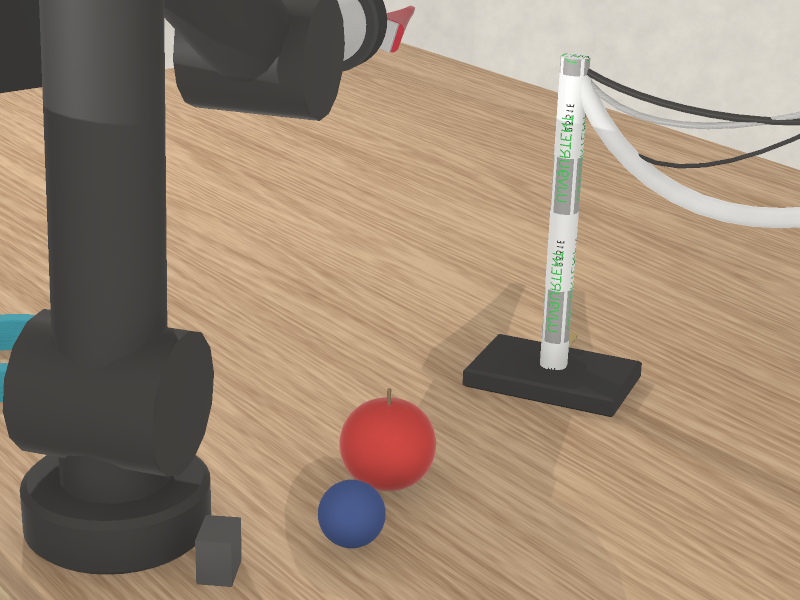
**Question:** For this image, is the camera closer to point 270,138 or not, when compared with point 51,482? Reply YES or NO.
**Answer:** NO.

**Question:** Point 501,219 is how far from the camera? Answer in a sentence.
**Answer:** From the viewpoint of this photo, point 501,219 is 1.44 meters away.

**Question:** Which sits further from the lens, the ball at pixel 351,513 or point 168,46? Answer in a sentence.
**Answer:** Of the pair point 168,46 and the ball at pixel 351,513, the one farther out is point 168,46.

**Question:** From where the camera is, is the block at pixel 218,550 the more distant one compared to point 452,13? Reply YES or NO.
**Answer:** NO.

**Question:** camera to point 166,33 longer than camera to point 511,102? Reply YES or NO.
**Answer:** YES.

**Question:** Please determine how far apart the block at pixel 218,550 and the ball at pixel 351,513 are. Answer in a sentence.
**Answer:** The distance of the block at pixel 218,550 from the ball at pixel 351,513 is about 0.08 meters.

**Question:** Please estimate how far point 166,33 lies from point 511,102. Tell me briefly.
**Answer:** From point 166,33 to point 511,102 it is 2.14 meters.

